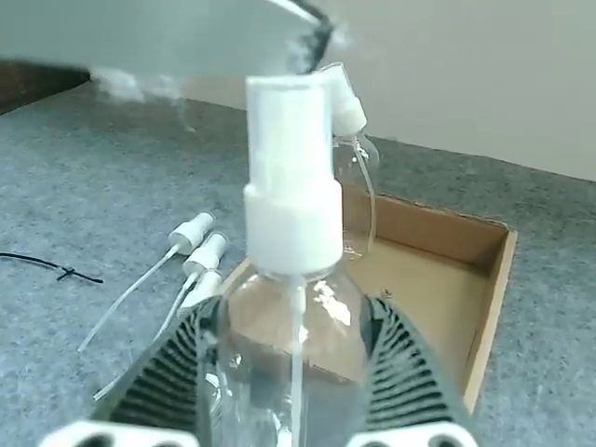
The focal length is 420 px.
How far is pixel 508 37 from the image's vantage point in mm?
367

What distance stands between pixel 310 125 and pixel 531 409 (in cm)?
22.0

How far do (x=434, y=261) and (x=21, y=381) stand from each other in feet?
0.939

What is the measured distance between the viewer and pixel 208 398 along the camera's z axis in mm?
86

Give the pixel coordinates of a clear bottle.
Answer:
(280, 373)

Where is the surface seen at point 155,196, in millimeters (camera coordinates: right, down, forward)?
(-149, -27, 410)

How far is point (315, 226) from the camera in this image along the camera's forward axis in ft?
0.312

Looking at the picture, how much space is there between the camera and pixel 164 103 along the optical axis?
1.937 feet

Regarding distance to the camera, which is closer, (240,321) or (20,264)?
(240,321)

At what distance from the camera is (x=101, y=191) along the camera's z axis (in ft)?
1.380

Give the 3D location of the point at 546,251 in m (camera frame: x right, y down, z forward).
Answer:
(0.183, 0.022, 0.325)

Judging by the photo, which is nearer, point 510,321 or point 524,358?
point 524,358

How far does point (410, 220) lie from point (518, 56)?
187 mm

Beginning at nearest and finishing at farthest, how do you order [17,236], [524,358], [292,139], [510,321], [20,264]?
1. [292,139]
2. [524,358]
3. [510,321]
4. [20,264]
5. [17,236]

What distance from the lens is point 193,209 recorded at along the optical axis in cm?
38.9

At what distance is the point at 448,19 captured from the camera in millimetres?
383

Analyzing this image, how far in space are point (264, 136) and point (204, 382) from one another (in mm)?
55

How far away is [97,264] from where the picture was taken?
33.5 centimetres
